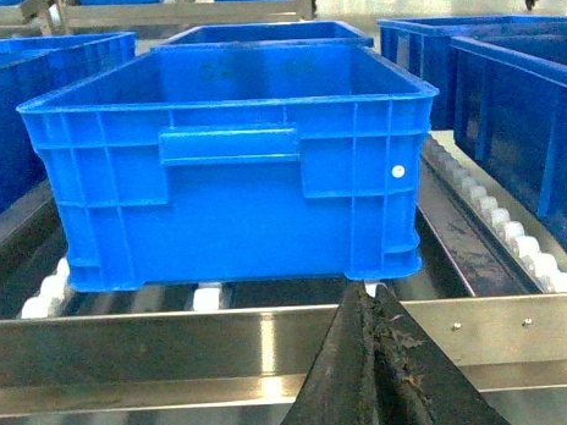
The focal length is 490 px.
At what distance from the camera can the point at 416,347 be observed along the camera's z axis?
77 mm

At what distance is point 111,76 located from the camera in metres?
0.563

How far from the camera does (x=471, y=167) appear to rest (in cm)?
77.3

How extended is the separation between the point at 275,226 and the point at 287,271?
0.153 feet

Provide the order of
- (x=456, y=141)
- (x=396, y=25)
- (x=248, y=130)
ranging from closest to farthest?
(x=248, y=130) < (x=456, y=141) < (x=396, y=25)

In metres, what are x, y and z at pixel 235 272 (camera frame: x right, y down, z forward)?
(-0.042, 0.053, 0.430)

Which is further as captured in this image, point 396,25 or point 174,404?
point 396,25

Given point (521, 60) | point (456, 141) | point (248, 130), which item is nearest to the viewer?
point (248, 130)

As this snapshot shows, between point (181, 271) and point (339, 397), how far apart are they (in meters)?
0.370

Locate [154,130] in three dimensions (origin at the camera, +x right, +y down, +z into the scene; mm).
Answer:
(-97, -62, 375)

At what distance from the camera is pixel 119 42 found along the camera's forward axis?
1.060m

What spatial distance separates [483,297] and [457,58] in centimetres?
53.8

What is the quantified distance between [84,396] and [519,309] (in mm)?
347

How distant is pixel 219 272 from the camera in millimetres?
429

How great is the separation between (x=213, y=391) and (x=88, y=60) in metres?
0.749

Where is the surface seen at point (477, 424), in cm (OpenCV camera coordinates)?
(2.5, 2.8, 6.2)

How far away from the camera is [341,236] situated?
0.415m

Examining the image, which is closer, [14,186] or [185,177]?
[185,177]

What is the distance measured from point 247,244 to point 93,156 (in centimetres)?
14.0

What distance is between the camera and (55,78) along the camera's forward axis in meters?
0.815

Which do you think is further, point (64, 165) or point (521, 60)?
point (521, 60)

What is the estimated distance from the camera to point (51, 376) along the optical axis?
381 millimetres

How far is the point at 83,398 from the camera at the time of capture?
387mm
